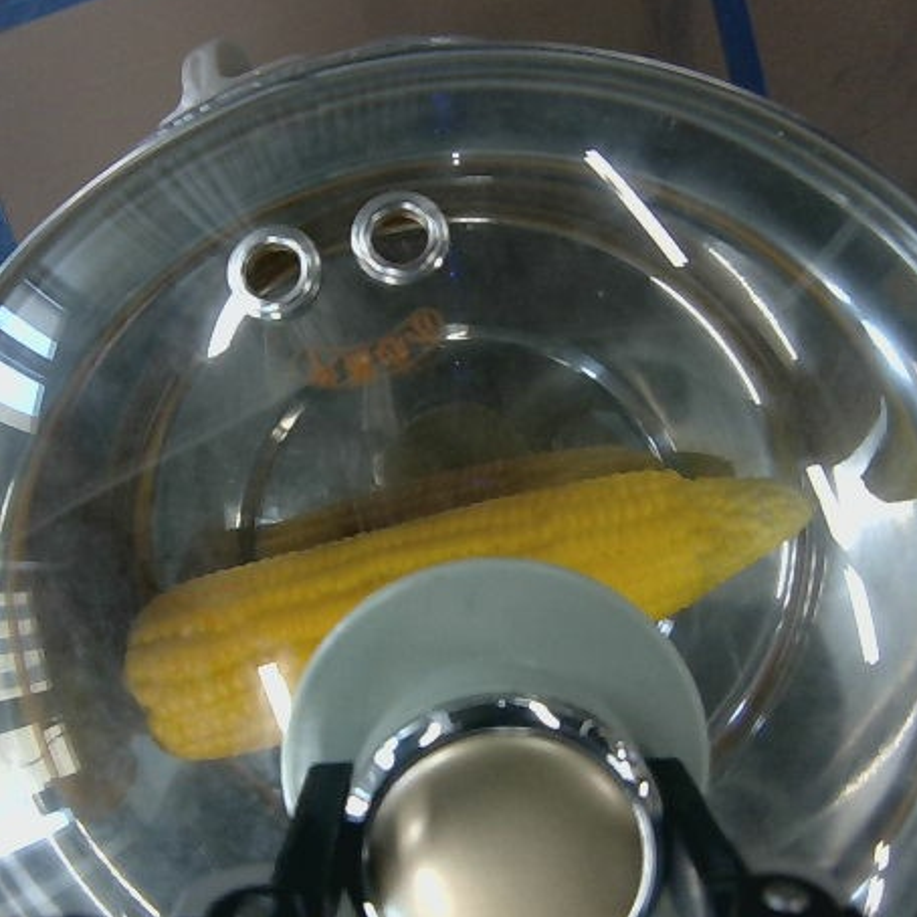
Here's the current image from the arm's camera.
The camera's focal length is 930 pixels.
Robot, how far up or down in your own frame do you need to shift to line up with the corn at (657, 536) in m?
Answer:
0.035 m up
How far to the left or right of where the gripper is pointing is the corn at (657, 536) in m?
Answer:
0.045 m to the right
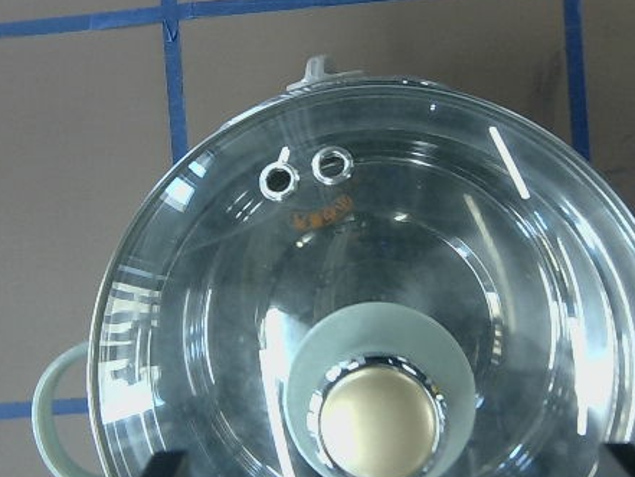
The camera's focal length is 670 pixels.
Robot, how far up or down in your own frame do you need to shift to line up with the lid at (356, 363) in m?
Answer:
0.005 m up
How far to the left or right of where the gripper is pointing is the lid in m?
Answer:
0.007 m to the left
